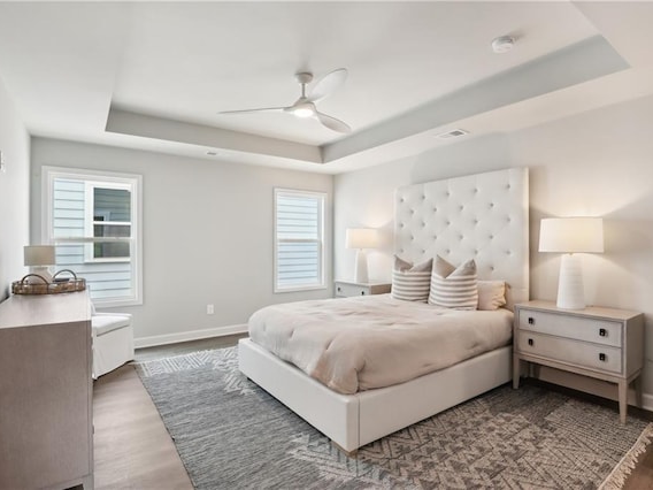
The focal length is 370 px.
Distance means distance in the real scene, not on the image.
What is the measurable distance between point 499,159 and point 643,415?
7.85 ft

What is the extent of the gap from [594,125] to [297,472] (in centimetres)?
339

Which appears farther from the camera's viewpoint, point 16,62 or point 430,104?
point 430,104

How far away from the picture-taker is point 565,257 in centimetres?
294

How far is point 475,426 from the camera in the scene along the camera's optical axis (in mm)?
2483

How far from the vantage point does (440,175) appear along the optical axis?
427cm

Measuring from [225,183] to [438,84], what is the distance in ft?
9.84

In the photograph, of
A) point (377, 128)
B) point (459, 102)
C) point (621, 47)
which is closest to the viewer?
point (621, 47)

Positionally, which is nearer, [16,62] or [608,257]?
[16,62]

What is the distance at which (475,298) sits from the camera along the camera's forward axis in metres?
3.38

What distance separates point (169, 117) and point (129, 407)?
2.81 meters

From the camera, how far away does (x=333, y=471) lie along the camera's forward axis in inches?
79.1

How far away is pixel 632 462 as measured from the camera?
208cm

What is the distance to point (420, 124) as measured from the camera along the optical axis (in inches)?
146

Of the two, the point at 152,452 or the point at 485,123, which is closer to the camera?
the point at 152,452

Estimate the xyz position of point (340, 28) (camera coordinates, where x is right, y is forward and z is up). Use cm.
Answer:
(9, 229, 134)

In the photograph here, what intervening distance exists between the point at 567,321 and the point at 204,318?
3.98 meters

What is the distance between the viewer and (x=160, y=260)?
4515mm

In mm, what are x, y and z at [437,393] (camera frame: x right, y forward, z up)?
(761, 2541, -1021)

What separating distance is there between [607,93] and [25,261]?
4.53 meters

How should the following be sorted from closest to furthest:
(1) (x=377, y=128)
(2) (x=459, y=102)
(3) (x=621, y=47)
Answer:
(3) (x=621, y=47), (2) (x=459, y=102), (1) (x=377, y=128)

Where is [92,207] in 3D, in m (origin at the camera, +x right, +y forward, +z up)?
(-2.67, 4.22, 0.43)

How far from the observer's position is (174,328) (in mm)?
4605
